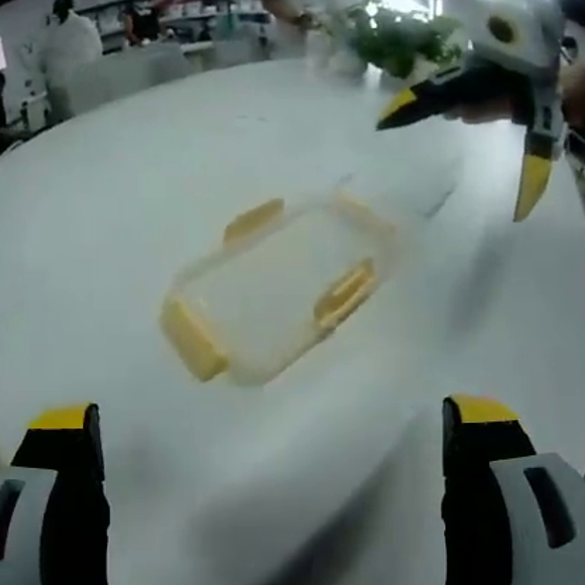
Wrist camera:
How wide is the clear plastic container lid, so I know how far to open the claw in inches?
The clear plastic container lid has a width of 4.3 in.
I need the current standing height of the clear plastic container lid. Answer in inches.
The clear plastic container lid stands 1.3 in high.
